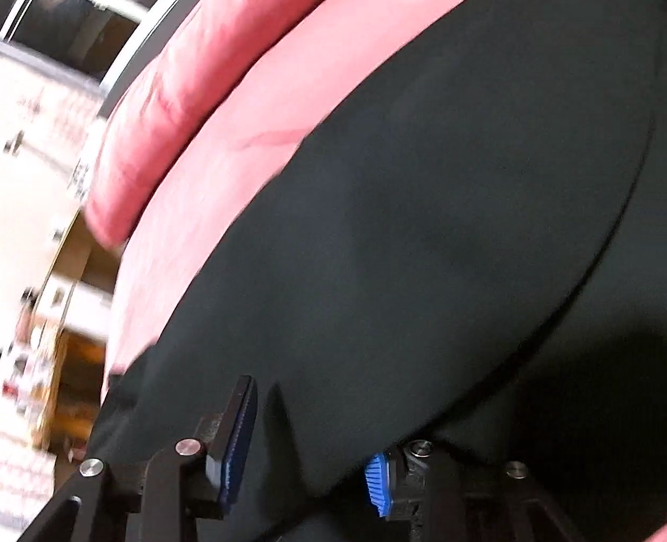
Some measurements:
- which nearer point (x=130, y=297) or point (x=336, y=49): Point (x=336, y=49).
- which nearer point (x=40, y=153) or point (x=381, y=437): Point (x=381, y=437).
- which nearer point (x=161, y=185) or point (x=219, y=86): Point (x=219, y=86).
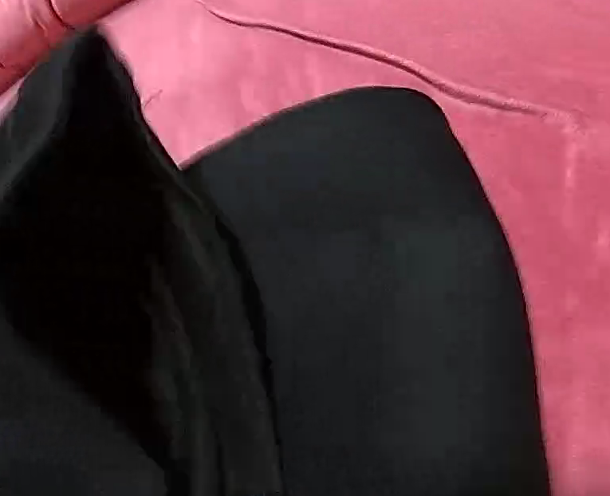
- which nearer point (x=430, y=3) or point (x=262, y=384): Point (x=262, y=384).
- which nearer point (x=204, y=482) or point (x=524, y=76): Point (x=204, y=482).
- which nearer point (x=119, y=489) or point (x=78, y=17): Point (x=119, y=489).
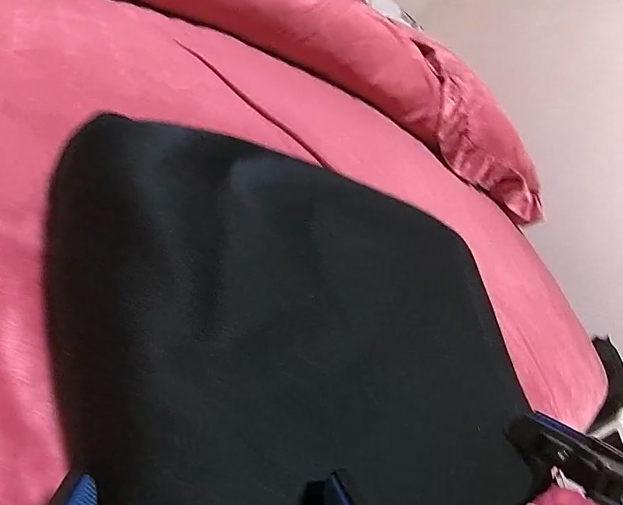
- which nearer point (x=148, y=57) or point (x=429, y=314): Point (x=429, y=314).
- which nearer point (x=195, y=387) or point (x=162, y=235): Point (x=195, y=387).
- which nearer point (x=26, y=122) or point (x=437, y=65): Point (x=26, y=122).
